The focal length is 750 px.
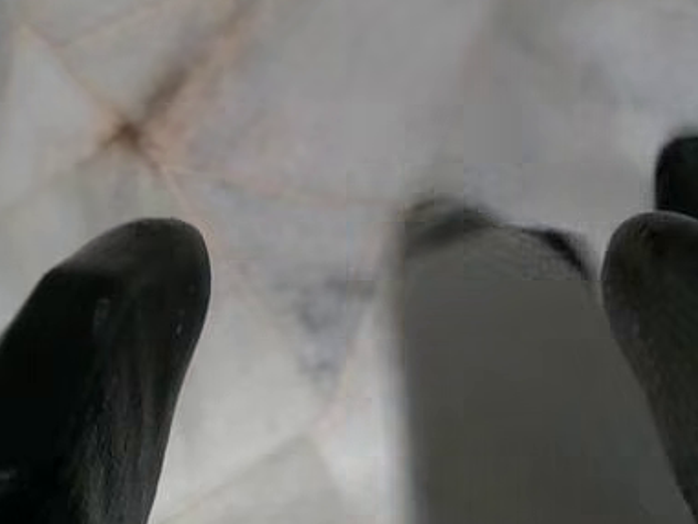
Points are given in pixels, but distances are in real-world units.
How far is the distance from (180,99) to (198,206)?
96 millimetres

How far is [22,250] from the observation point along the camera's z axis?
68.2cm

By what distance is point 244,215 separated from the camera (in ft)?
2.175

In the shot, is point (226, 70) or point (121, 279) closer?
point (121, 279)

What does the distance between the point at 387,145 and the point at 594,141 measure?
17.8cm

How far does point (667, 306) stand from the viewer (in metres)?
0.086

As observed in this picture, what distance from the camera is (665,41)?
616mm

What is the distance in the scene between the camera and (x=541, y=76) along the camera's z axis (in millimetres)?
628

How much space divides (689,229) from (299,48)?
588mm

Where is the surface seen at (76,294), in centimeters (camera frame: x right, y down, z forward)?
(-2.6, 0.3, 7.1)

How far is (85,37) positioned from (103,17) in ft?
0.081

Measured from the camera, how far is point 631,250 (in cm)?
9.7

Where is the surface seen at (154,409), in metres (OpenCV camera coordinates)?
(-0.021, 0.016, 0.083)

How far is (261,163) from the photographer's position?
65.6 cm

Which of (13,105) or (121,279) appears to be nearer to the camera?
(121,279)

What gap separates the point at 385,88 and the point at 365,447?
1.053 feet

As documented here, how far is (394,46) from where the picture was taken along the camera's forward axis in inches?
24.95

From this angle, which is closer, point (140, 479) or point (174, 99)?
point (140, 479)

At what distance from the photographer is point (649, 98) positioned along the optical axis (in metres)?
0.624

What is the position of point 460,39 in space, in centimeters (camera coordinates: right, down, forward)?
(9.7, -19.2, 62.8)

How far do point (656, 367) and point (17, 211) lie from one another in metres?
0.681
